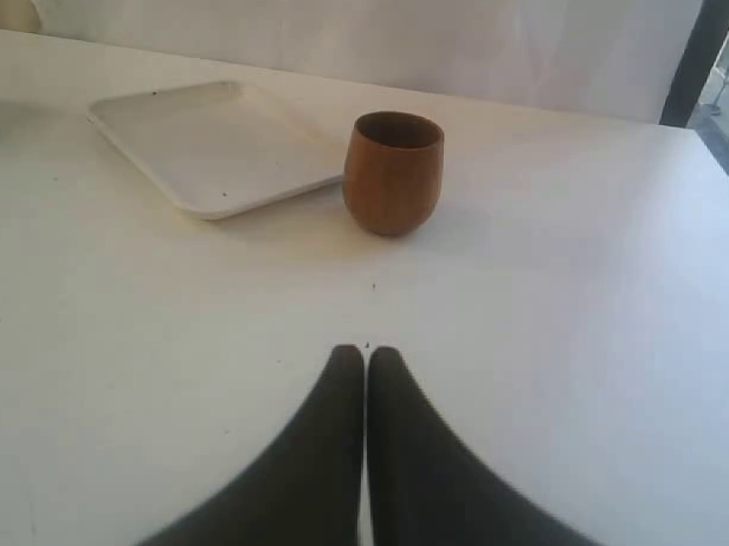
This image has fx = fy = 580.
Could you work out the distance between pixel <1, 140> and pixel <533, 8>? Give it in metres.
0.554
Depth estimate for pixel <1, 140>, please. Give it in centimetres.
50.8
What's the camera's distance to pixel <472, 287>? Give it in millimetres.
405
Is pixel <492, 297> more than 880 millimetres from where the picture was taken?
nope
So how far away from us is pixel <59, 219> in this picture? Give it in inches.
16.7
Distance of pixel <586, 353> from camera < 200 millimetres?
nope
